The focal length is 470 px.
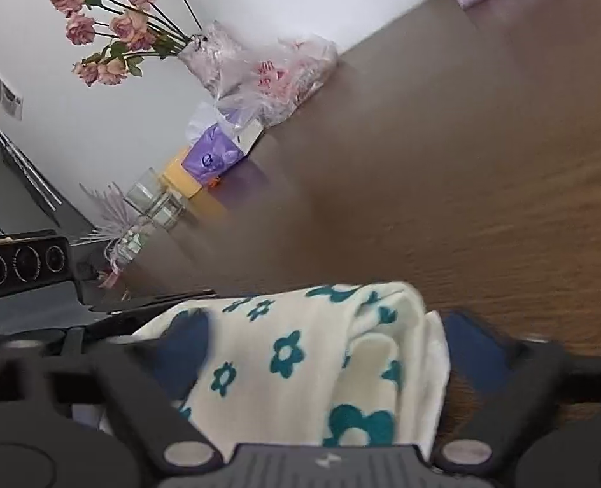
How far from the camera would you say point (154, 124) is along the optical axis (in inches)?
62.36

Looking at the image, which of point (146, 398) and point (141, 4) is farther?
point (141, 4)

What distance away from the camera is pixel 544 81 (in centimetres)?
28.2

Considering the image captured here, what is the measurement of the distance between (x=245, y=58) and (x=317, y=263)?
770 millimetres

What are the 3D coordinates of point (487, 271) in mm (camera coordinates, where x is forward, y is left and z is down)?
(205, -85, 14)

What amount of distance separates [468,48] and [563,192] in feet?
0.931

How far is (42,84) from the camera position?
184.1 centimetres

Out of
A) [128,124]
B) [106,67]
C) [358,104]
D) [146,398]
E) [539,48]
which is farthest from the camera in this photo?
[128,124]

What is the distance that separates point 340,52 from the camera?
2.975ft

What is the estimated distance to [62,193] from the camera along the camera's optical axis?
115.57 inches

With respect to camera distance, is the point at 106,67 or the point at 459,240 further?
the point at 106,67

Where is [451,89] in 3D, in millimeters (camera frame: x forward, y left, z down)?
(379, -130, -132)

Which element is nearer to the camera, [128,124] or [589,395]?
[589,395]

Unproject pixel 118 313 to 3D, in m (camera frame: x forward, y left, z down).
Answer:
(0.265, 0.108, 0.043)

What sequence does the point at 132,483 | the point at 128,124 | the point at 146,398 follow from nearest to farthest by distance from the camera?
the point at 132,483, the point at 146,398, the point at 128,124

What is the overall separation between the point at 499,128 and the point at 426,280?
12.3 centimetres

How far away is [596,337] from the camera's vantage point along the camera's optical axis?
140mm

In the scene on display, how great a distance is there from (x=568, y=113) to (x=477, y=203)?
80 millimetres

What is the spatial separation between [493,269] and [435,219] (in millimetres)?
68

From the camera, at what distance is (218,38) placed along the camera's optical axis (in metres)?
0.981

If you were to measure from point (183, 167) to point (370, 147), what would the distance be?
56.3 centimetres

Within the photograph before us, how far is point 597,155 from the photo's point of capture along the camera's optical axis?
198 mm

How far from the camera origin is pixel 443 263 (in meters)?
0.233
